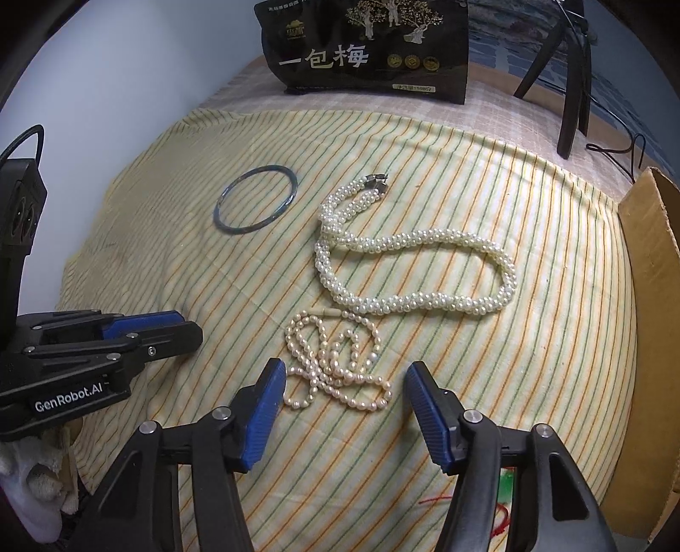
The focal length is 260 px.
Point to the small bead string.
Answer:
[335,365]

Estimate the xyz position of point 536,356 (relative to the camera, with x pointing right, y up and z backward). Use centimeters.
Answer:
(10.2, -3.2, -10.7)

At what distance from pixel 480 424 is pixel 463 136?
21.1 centimetres

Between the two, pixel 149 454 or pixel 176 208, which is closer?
pixel 149 454

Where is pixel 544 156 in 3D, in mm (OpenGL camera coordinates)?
(183, 125, -158)

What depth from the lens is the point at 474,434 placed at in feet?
0.213

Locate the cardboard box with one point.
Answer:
[650,297]

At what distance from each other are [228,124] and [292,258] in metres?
0.226

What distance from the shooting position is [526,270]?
12.5cm

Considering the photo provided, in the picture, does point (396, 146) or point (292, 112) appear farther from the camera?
point (292, 112)

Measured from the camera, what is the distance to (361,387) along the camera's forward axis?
0.121 m

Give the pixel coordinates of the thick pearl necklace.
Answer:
(407, 271)

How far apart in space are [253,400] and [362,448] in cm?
5.9

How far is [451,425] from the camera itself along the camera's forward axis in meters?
0.070

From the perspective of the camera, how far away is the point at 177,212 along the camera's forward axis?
19.8 cm

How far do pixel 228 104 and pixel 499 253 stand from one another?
0.406 metres

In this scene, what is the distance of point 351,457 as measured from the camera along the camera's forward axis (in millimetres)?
108

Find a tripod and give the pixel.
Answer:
(573, 85)

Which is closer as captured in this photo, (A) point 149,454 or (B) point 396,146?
(A) point 149,454

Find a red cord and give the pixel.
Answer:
(500, 530)

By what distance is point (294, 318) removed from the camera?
0.140 meters

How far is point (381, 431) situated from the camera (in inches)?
4.35
